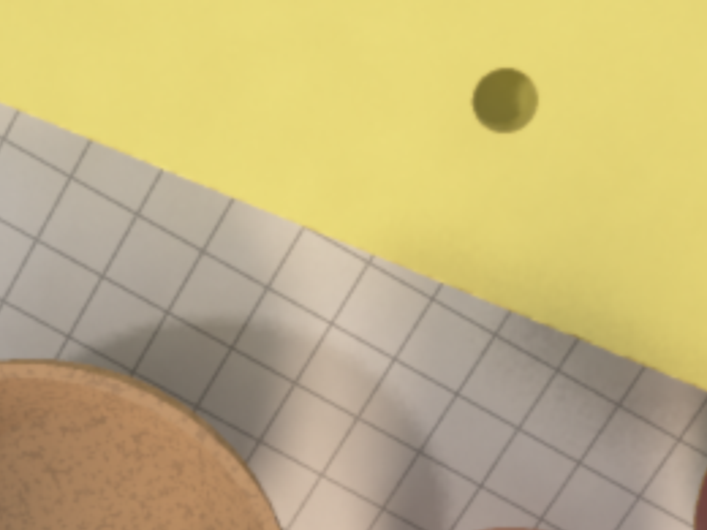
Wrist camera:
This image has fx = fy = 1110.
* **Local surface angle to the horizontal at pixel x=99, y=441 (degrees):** 0
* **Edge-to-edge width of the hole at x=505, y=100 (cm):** 1.0
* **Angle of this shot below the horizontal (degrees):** 74
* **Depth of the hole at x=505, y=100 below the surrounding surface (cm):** 1.0
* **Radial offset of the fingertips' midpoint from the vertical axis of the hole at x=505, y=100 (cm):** 3.1
